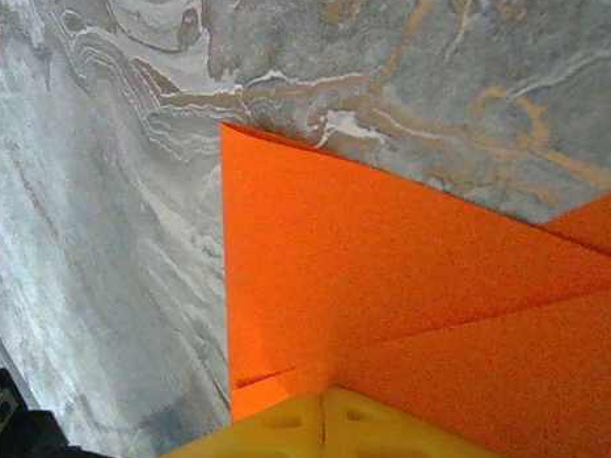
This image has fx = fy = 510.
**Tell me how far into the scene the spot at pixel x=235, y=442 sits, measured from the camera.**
I'd estimate 7.3 centimeters.

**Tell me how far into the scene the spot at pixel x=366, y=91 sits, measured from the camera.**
I'd estimate 7.0 centimeters.

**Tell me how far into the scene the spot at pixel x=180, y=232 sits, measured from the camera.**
I'd estimate 12.8 centimeters.

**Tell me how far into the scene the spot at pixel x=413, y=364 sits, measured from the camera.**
I'd estimate 7.4 centimeters.

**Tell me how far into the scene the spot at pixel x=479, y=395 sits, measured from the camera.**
I'd estimate 6.7 centimeters.

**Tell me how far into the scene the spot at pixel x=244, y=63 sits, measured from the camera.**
I'd estimate 9.0 centimeters.

